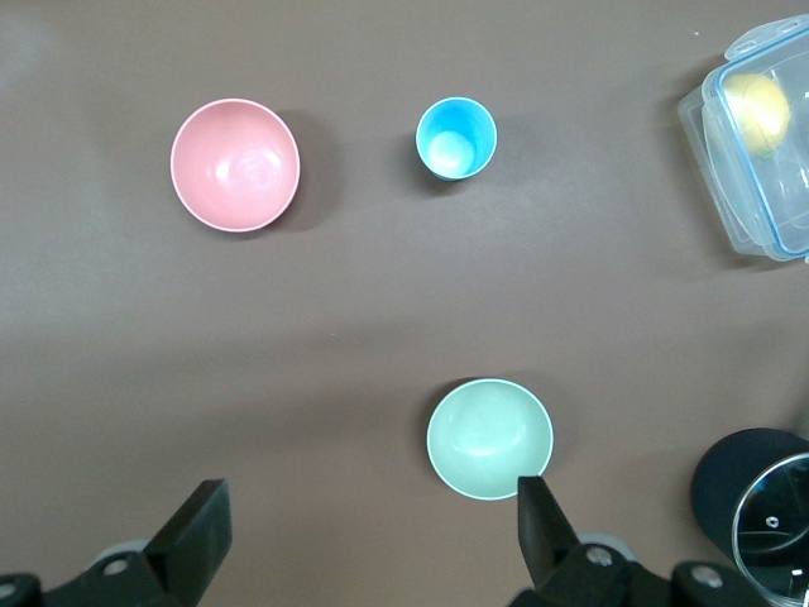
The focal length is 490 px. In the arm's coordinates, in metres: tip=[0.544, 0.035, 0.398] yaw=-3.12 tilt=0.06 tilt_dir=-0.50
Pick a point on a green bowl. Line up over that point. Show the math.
Green bowl: at (489, 433)
Spot straight below the gripper: (412, 326)
Error right in the image ≈ 0.089 m
Error up in the image ≈ -0.126 m
Image right, in the arm's axes = (cos(yaw), sin(yaw)) = (cos(-3.12), sin(-3.12)) = (-1.000, -0.022)
Image up, in the arm's axes = (-sin(yaw), cos(yaw)) = (0.022, -1.000)
Move = error right · image right + error up · image up = 0.089 · (-1.000, -0.022) + (-0.126) · (0.022, -1.000) = (-0.092, 0.124) m
New position = tip + move = (0.544, 0.035) + (-0.092, 0.124) = (0.452, 0.159) m
Distance to move = √((-0.092)² + 0.124²) = 0.154 m
Lined up before the move (within 0.02 m)? 0.154 ≥ 0.02, so no
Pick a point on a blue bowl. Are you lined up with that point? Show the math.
Blue bowl: at (456, 133)
Spot straight below the gripper: (412, 326)
Error right in the image ≈ 0.052 m
Error up in the image ≈ 0.214 m
Image right, in the arm's axes = (cos(yaw), sin(yaw)) = (cos(-3.12), sin(-3.12)) = (-1.000, -0.022)
Image up, in the arm's axes = (-sin(yaw), cos(yaw)) = (0.022, -1.000)
Move = error right · image right + error up · image up = 0.052 · (-1.000, -0.022) + 0.214 · (0.022, -1.000) = (-0.047, -0.215) m
New position = tip + move = (0.544, 0.035) + (-0.047, -0.215) = (0.497, -0.180) m
Distance to move = √((-0.047)² + (-0.215)²) = 0.220 m
Lined up (within 0.02 m)? 0.220 ≥ 0.02, so no
